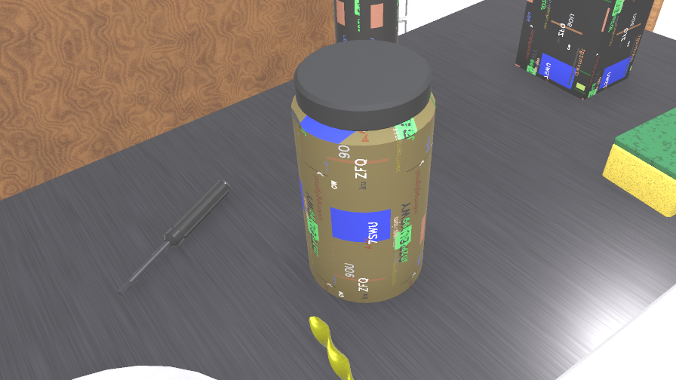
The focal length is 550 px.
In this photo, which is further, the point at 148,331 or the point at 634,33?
the point at 634,33

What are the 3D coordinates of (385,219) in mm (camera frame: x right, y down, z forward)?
(26, 17, 308)

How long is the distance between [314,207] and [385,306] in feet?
0.293

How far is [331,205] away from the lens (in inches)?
12.02

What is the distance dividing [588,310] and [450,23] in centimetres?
41.8

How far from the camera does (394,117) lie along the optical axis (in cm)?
26.9

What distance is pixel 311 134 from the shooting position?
0.281m

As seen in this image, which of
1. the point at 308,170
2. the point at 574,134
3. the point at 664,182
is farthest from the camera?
the point at 574,134

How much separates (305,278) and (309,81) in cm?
15.2

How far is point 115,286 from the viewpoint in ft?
1.254

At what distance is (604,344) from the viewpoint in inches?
12.52

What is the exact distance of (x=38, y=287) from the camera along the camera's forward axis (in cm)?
38.4

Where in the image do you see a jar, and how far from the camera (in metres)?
(364, 165), 0.280 metres

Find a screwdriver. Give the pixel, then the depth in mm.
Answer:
(183, 227), 405 mm

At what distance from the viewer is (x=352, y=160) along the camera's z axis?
279mm

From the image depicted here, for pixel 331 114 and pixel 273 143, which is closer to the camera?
pixel 331 114

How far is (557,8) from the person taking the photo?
0.512m

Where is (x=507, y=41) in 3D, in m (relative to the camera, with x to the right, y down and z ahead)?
(0.190, -0.167, 0.624)
